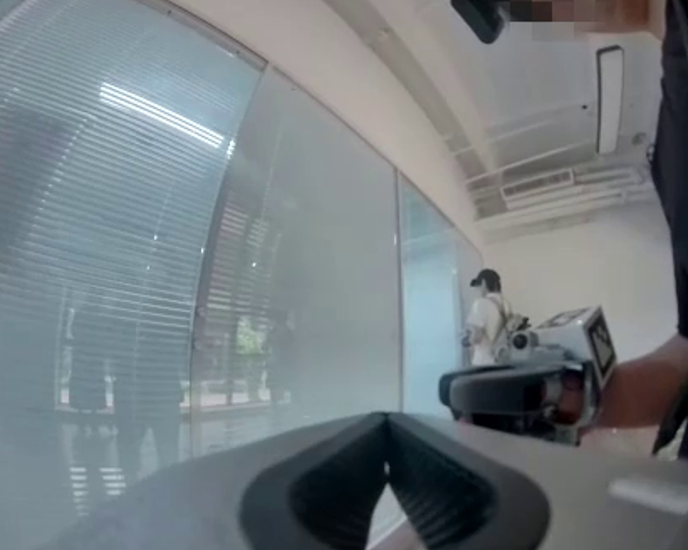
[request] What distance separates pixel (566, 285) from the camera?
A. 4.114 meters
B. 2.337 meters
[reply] B
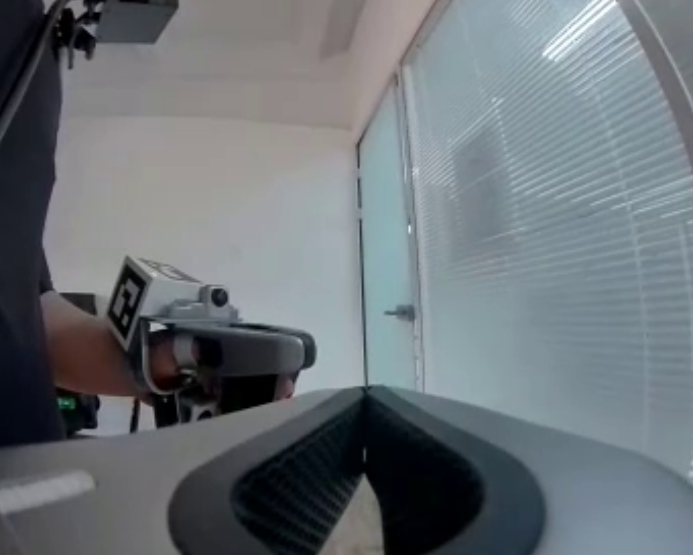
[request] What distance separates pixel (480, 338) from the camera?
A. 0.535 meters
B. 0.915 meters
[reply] B
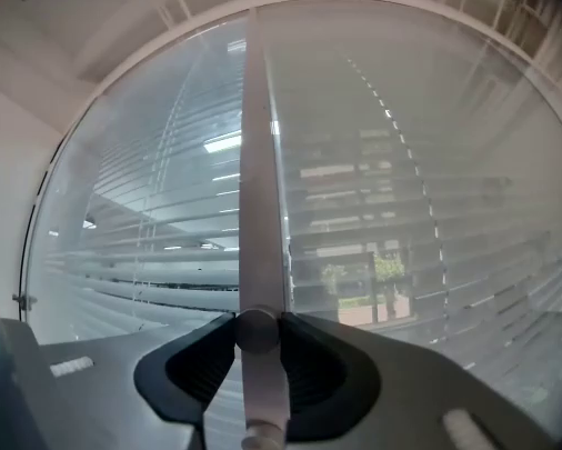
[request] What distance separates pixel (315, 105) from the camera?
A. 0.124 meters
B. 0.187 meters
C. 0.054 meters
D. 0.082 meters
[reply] B
